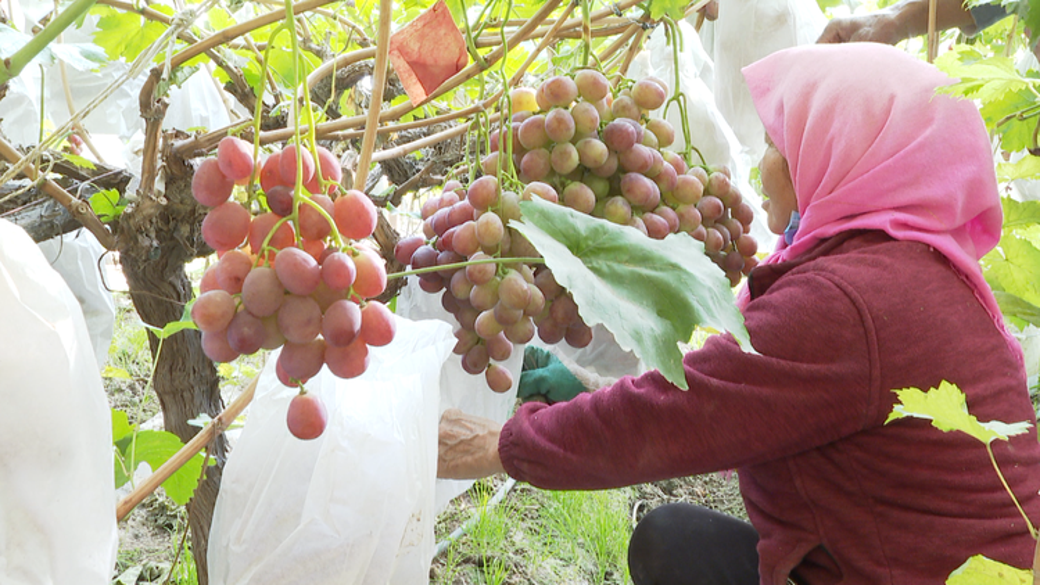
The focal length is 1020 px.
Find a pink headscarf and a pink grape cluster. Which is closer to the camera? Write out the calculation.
Pink headscarf: pixel (879, 151), depth ≈ 97.1 cm
Pink grape cluster: pixel (289, 265), depth ≈ 64.5 cm
Compare the depths: 64.5 < 97.1
Closer to the camera: pink grape cluster
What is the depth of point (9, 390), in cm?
60.2
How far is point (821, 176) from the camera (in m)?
1.02
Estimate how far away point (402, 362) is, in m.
0.92
